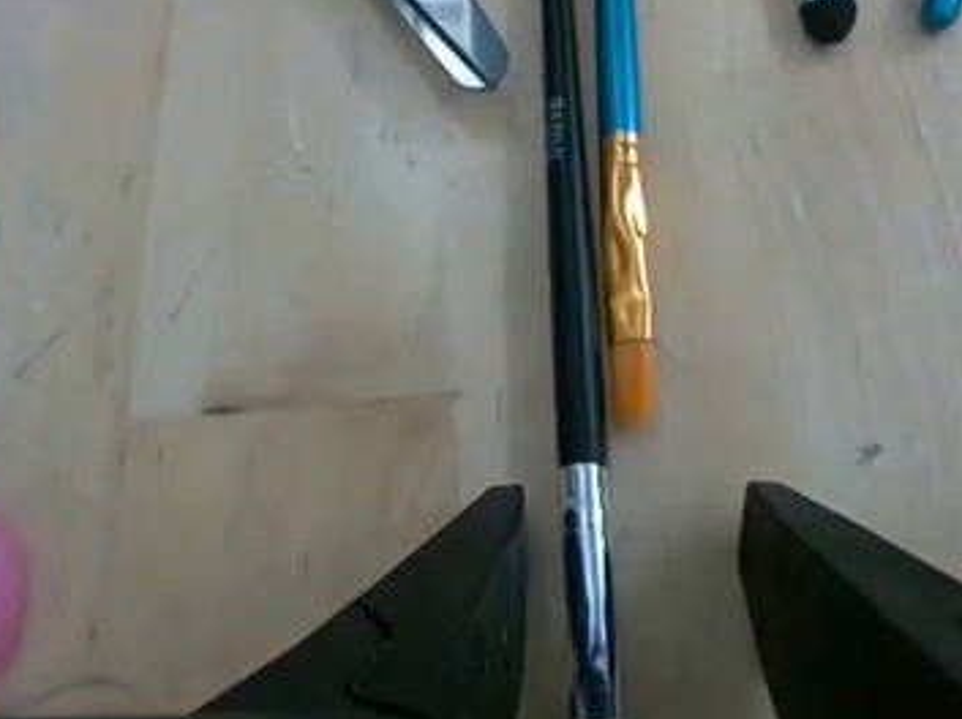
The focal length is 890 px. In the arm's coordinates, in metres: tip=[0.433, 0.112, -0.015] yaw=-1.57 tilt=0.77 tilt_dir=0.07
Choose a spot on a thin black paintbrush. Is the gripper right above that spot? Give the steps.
Thin black paintbrush: at (576, 254)
Going straight down, the gripper lands at: (650, 545)
Error right in the image ≈ -0.009 m
Error up in the image ≈ 0.038 m
Image right, in the arm's axes = (cos(yaw), sin(yaw)) = (cos(-1.57), sin(-1.57)) = (0.001, -1.000)
Image up, in the arm's axes = (-sin(yaw), cos(yaw)) = (1.000, 0.001)
Move = error right * image right + error up * image up = -0.009 * (0.001, -1.000) + 0.038 * (1.000, 0.001) = (0.038, 0.009) m
Target = tip + move = (0.433, 0.112) + (0.038, 0.009) = (0.471, 0.121) m
Distance to move = sqrt(0.038^2 + 0.009^2) = 0.039 m
Lined up (within 0.02 m)? 0.039 >= 0.02, so no
